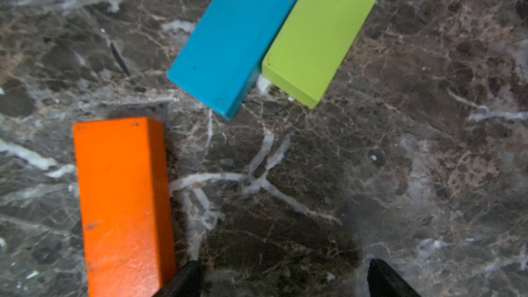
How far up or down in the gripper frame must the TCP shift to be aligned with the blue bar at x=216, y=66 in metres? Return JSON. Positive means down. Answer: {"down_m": -0.081}
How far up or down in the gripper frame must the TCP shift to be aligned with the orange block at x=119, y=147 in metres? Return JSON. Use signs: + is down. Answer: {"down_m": -0.053}
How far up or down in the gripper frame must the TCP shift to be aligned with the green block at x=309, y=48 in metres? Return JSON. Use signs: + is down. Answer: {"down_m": -0.088}
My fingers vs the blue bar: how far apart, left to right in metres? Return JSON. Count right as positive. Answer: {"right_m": -0.029}
